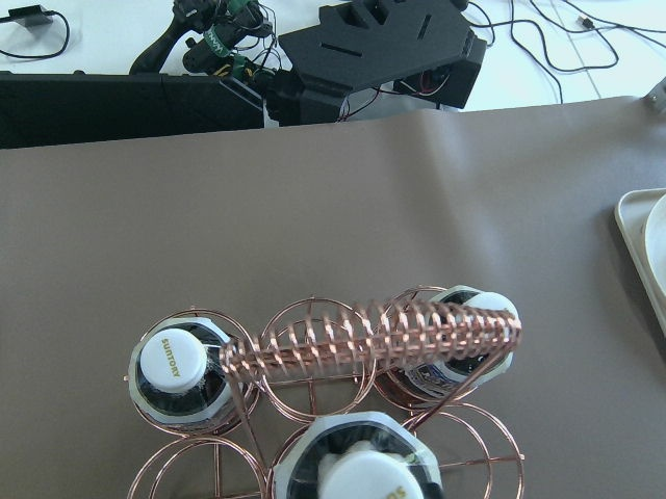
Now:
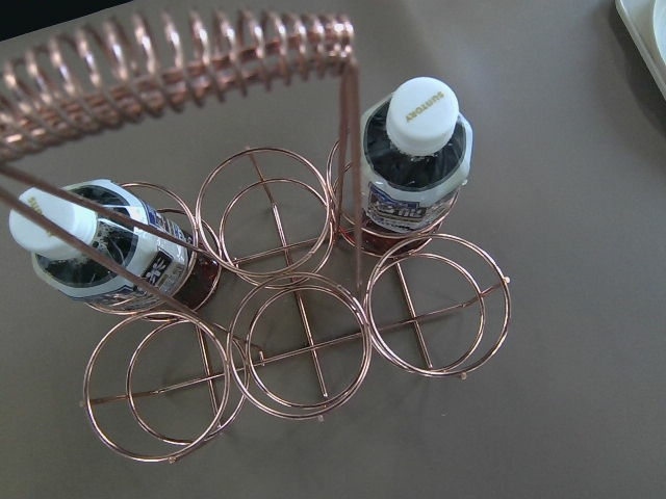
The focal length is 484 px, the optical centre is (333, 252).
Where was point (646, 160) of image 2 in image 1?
[633, 353]
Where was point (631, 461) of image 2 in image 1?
out of view
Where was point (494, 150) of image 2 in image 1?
hidden
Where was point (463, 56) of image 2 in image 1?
[486, 234]
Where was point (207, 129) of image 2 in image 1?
[257, 258]
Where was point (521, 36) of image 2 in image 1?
[536, 226]
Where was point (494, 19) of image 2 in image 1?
[515, 207]
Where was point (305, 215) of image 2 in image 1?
hidden
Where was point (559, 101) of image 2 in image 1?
[563, 288]
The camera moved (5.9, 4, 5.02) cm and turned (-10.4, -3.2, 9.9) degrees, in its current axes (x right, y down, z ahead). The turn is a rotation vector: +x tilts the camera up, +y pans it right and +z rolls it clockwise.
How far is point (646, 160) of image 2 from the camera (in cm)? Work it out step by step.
Match in image 1: (633, 353)
Lens distortion: small
With the camera's turn undone = (633, 353) rotated by (10.4, 3.2, -9.9) degrees = (674, 210)
Parallax in y = 210 - 160 = 50 px
Pixels from centre = 210 - 252 = -42 px
Depth = (focal length * move down - pixels from centre * move ahead) / parallax = (484 * 4 - (-42) * 5.02) / 50 = (1936 - (-210.84)) / 50 = 2146.84 / 50 = 42.9 cm
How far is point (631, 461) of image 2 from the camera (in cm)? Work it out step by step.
Match in image 1: out of view, so can't triangulate
Depth by eye ~ 36.3 cm
